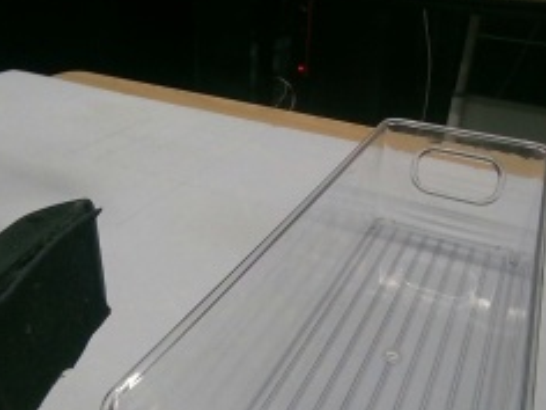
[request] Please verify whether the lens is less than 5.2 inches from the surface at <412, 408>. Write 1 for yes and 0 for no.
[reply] 0
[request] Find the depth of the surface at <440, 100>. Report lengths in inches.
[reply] Approx. 68.8 inches
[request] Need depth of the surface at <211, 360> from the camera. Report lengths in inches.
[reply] Approx. 7.3 inches
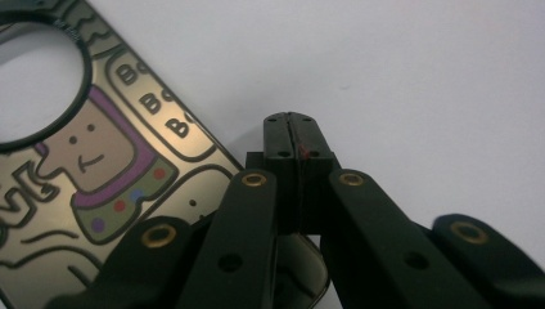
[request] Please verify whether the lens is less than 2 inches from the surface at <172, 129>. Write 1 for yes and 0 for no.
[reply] 0
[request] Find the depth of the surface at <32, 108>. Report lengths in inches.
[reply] Approx. 4.4 inches
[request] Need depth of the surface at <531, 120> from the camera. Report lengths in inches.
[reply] Approx. 4.9 inches
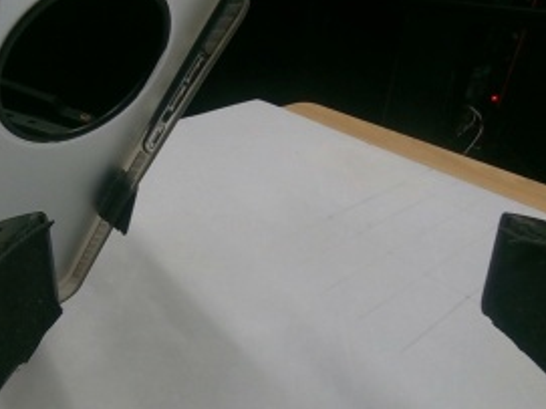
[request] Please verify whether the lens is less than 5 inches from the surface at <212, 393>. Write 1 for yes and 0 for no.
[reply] 0
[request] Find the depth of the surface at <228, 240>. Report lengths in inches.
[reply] Approx. 13.2 inches
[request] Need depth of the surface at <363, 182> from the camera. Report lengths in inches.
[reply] Approx. 16.9 inches
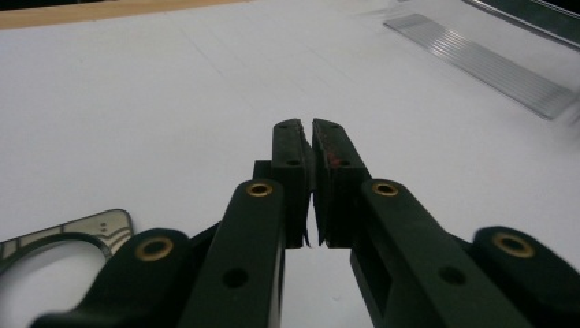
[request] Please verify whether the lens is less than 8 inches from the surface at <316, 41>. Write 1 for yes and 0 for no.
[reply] 0
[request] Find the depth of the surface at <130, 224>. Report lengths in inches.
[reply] Approx. 7.1 inches
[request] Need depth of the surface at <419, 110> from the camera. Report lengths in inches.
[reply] Approx. 12.1 inches
